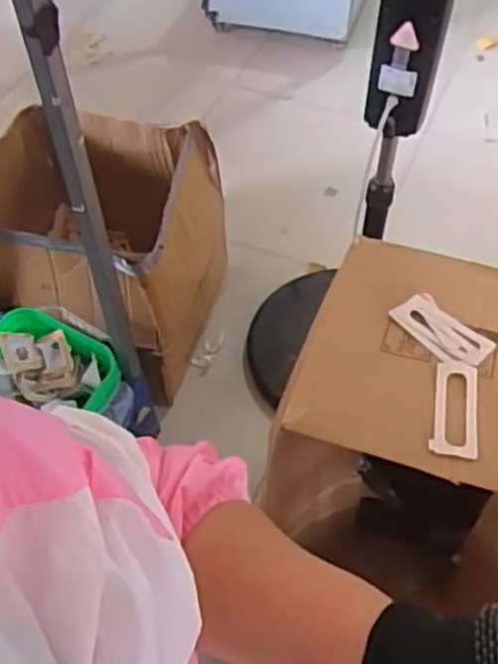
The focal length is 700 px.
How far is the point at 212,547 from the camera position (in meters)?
0.36

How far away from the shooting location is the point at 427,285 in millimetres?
786

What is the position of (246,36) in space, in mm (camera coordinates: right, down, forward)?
(-9, -877, 2091)

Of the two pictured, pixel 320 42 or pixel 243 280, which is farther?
pixel 320 42

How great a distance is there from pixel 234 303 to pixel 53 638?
1.23m

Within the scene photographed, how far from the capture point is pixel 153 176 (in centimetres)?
137.6

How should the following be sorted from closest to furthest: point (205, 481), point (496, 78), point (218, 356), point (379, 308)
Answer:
point (205, 481) → point (379, 308) → point (218, 356) → point (496, 78)

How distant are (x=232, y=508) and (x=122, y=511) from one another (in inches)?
3.86

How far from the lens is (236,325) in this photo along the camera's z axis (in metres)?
1.44

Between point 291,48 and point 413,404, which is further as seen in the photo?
point 291,48

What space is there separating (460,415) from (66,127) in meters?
0.51

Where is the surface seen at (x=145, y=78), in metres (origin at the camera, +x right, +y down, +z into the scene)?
(-0.307, -0.753, 2.082)

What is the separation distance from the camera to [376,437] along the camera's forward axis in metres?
0.67

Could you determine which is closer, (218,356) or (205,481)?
(205,481)

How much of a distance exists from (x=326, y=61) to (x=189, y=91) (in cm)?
39.9

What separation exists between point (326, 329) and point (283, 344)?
25.34 inches

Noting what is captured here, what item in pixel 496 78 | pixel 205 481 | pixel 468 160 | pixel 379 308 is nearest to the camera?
pixel 205 481

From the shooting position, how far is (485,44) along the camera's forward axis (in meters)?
1.98

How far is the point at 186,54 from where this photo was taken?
208.9cm

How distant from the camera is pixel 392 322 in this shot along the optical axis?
2.490 ft

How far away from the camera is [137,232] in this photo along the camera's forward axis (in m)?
1.53

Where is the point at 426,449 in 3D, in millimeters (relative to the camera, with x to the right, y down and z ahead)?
(168, 111, 661)

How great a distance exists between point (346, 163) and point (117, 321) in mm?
881
